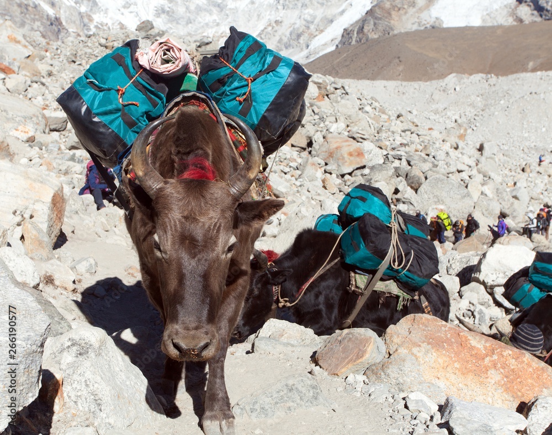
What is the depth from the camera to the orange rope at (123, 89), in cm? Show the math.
Edges: (141, 68), (136, 106)
Physical size across the view ≈ 28.1 cm
Apparent size = √((141 - 136)² + (106 - 68)²) = 38 px
Focal length ≈ 520 px
Distance = focal length · physical size / apparent size = 520 · 28.1 / 38 = 384.5 cm
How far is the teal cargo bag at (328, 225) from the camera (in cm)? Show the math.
Edges: (314, 225), (342, 230)
Physical size across the view ≈ 30.1 cm
Apparent size = √((342 - 314)² + (230 - 225)²) = 28 px
Distance = focal length · physical size / apparent size = 520 · 30.1 / 28 = 559.0 cm
